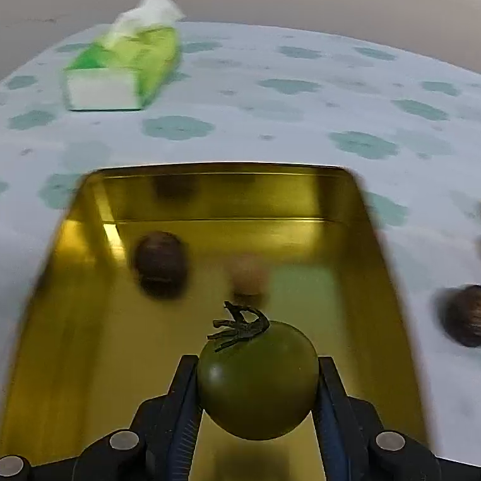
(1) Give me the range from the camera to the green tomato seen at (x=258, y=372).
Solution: approx. 101 mm
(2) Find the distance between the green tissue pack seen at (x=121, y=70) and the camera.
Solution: approx. 339 mm
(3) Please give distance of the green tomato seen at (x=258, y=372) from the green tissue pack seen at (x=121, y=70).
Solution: approx. 354 mm
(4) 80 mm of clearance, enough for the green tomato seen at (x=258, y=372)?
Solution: yes
